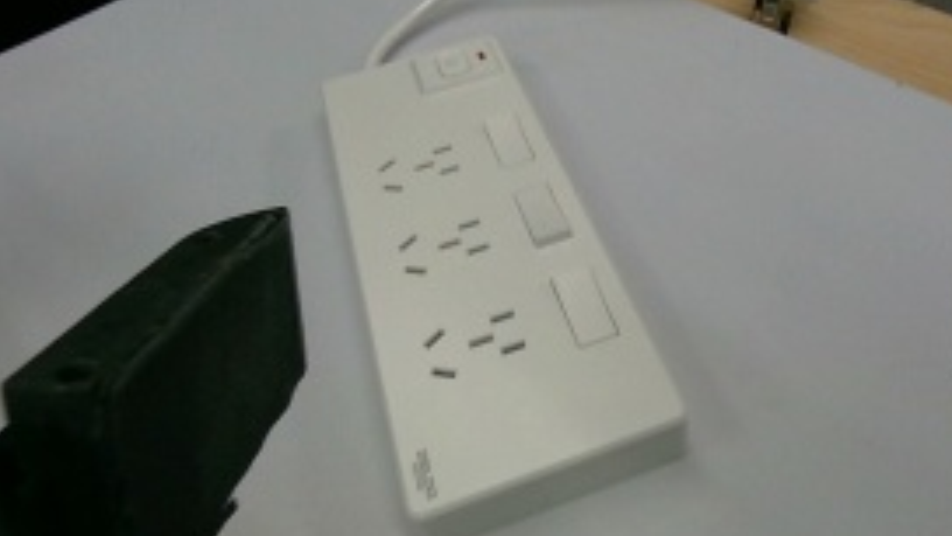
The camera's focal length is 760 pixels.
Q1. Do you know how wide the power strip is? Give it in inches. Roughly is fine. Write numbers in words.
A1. three inches

